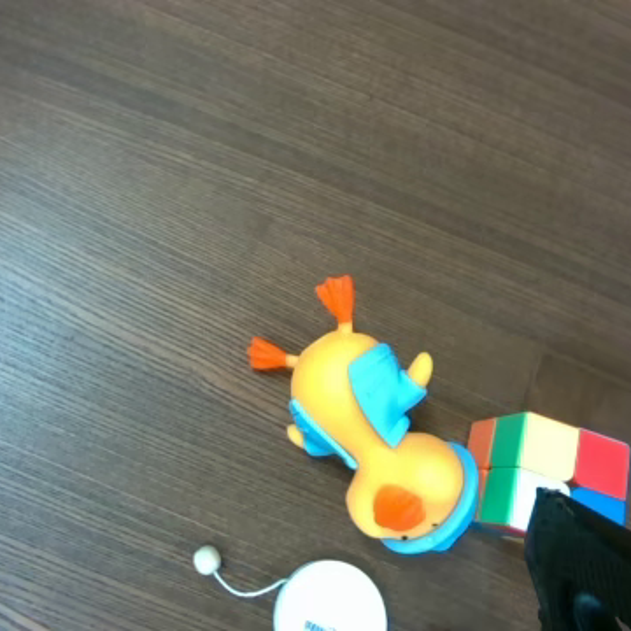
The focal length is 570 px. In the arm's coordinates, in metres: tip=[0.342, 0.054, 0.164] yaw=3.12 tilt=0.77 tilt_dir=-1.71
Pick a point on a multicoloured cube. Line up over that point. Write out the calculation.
Multicoloured cube: at (535, 454)
Where the gripper would land: (209, 505)
Offset right in the image ~ 0.135 m
Offset up in the image ~ 0.022 m
Image right, in the arm's axes = (cos(yaw), sin(yaw)) = (cos(3.12), sin(3.12)) = (-1.000, 0.022)
Image up, in the arm's axes = (-sin(yaw), cos(yaw)) = (-0.022, -1.000)
Move = offset right * image right + offset up * image up = 0.135 * (-1.000, 0.022) + 0.022 * (-0.022, -1.000) = (-0.135, -0.019) m
Target = tip + move = (0.342, 0.054) + (-0.135, -0.019) = (0.207, 0.035) m
Distance to move = sqrt((-0.135)**2 + (-0.019)**2) = 0.136 m
Already lined up (within 0.02 m)? 0.136 >= 0.02, so no
